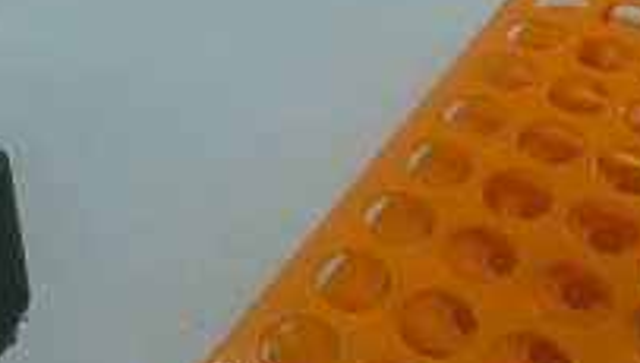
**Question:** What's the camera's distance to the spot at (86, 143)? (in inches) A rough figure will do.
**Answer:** Approximately 11 inches

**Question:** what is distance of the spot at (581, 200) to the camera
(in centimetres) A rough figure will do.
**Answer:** Approximately 18 centimetres

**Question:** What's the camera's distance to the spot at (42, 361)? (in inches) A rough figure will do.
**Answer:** Approximately 8 inches

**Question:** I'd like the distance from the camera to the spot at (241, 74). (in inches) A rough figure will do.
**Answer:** Approximately 12 inches

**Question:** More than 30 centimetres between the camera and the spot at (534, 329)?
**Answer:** No

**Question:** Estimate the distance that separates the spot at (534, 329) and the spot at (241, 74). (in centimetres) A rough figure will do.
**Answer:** Approximately 19 centimetres

